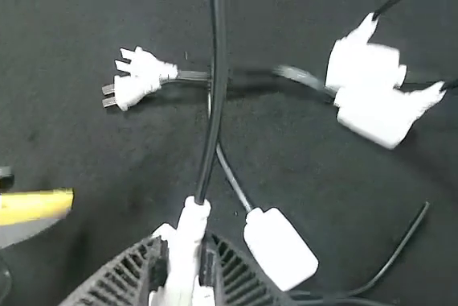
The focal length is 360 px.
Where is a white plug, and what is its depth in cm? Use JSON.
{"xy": [286, 259], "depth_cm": 23.6}
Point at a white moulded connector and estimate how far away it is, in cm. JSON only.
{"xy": [357, 62], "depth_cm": 27.1}
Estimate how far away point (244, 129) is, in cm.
28.9
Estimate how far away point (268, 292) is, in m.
0.099
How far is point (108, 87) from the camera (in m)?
0.317
